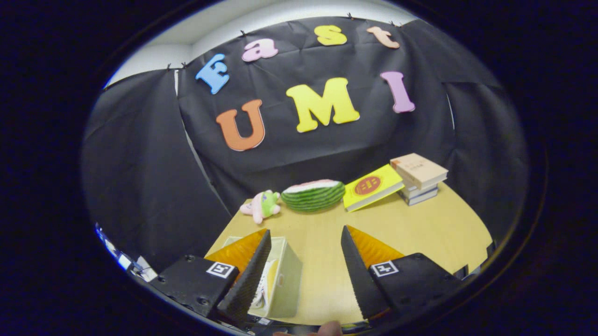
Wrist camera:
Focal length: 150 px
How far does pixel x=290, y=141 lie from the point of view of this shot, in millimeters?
817 millimeters or so.
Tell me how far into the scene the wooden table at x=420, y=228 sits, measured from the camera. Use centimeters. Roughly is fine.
37 centimeters or so.
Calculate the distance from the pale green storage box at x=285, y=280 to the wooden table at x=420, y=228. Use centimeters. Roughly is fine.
That's roughly 48 centimeters.
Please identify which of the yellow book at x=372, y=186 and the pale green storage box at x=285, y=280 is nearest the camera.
The pale green storage box is the nearer one.
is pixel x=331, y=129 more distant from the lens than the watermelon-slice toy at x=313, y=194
Yes.
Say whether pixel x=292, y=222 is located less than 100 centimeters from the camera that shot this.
Yes.
